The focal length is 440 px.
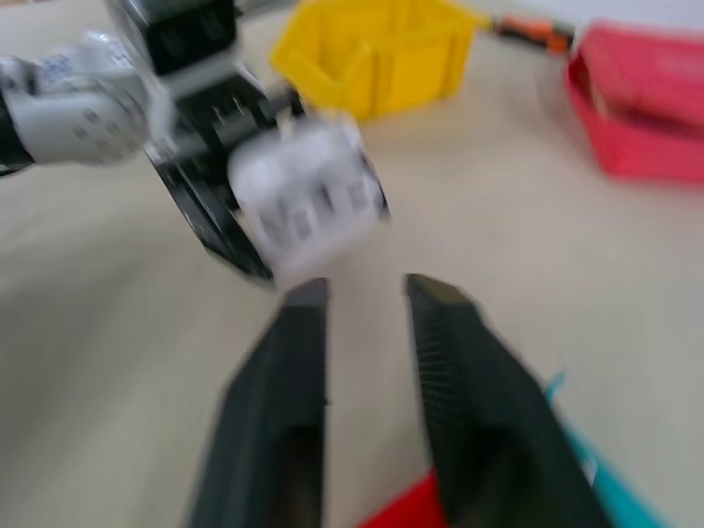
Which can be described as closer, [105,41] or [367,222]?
[367,222]

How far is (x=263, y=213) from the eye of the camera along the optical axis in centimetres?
16.5

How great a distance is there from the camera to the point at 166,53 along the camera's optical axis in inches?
7.23

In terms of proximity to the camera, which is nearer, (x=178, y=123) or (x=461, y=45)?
(x=178, y=123)

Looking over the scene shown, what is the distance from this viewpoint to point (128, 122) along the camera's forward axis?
259 millimetres

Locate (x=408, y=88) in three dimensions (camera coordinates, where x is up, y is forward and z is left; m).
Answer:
(0.166, 0.413, -0.060)

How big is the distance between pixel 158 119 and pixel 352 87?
0.643 feet

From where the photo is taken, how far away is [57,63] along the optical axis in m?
0.25

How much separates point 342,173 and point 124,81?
0.537 ft

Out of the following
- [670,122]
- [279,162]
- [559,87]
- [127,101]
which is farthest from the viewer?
[559,87]

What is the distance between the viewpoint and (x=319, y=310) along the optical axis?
8.0 cm

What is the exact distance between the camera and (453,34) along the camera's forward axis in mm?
396

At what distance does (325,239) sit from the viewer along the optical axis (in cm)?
17.5

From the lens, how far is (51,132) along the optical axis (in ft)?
0.80

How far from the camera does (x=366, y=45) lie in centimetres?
35.3

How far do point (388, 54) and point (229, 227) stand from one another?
259 millimetres

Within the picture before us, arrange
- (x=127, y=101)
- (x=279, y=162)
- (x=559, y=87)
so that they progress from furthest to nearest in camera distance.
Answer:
(x=559, y=87), (x=127, y=101), (x=279, y=162)

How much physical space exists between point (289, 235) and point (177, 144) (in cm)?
8.3

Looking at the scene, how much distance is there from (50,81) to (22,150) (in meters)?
0.04

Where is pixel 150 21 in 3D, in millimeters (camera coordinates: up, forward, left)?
(95, 170, 77)

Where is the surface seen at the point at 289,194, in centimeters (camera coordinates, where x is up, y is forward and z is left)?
(2.6, 16.5, 2.1)

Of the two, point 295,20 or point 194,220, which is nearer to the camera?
point 194,220

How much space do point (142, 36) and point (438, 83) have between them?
12.80 inches
